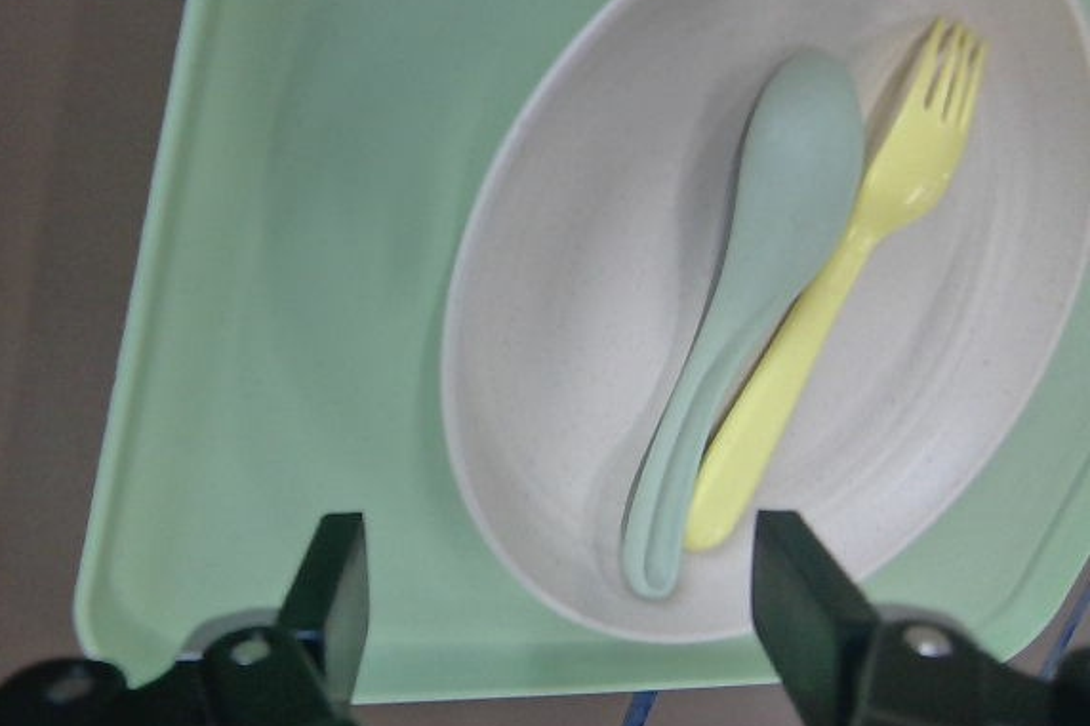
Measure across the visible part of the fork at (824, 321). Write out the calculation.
Actual size ≈ 15.9 cm
Opposite edges: (703, 550), (977, 35)
Size in the image = √((977 − 703)² + (550 − 35)²) = 583 px
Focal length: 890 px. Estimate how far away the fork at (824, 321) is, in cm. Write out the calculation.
Depth = focal length × actual size / size in the image = 890 × 15.9 / 583 = 24.3 cm
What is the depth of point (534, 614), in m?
0.266
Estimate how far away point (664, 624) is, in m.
0.260
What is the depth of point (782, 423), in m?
0.256
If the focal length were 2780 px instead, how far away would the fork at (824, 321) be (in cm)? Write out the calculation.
Depth = focal length × actual size / size in the image = 2780 × 15.9 / 583 = 75.8 cm
